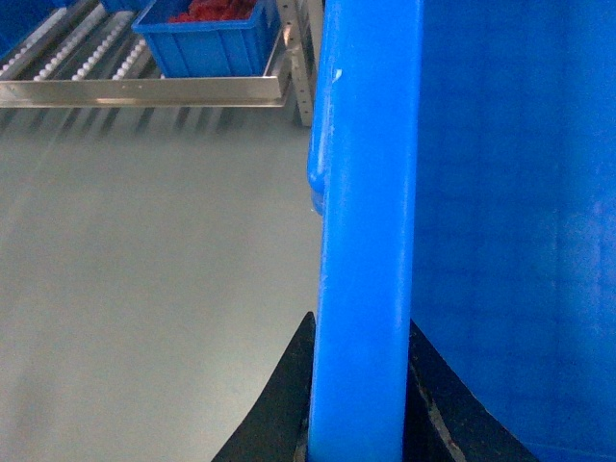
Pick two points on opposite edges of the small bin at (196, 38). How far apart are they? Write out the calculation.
Actual size: about 36.6 cm
Endpoints: (144, 38), (274, 38)
Size in the image = 274 - 144 = 130 px
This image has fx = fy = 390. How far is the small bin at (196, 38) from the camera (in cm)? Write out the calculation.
Depth = focal length * actual size / size in the image = 390 * 36.6 / 130 = 109.8 cm
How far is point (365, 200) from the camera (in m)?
0.068
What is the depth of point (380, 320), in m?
0.066
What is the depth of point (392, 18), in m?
0.074
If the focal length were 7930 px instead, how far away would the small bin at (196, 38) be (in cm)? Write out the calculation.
Depth = focal length * actual size / size in the image = 7930 * 36.6 / 130 = 2232.6 cm
